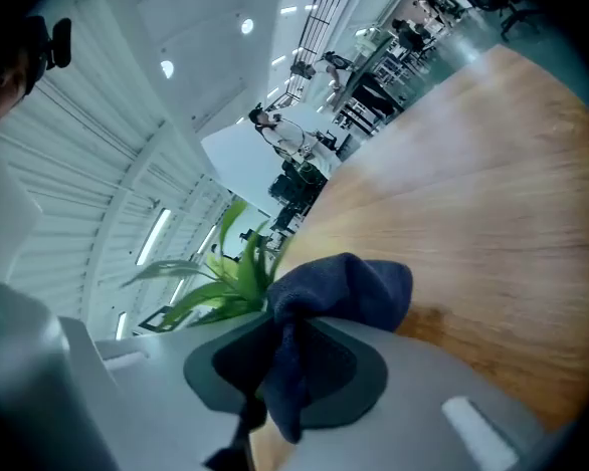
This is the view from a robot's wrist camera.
Compute the depth of the surface at column 293, row 127 in camera coordinates. Report lengths in mm. 1683 millimeters.
Please report the distance between the lens and the surface at column 417, row 142. Report lengths in mm. 268 millimeters.
Nearer to camera: the surface at column 384, row 133, or the surface at column 281, row 323? The surface at column 281, row 323.
depth from camera for the surface at column 268, row 120
Report lengths in mm. 1648 millimeters.
What's the range from the camera to the surface at column 427, row 244 (mm)? 151 millimeters.
How far into the scene is the surface at column 305, row 124, counting from the camera (mm)? 4378 millimeters.
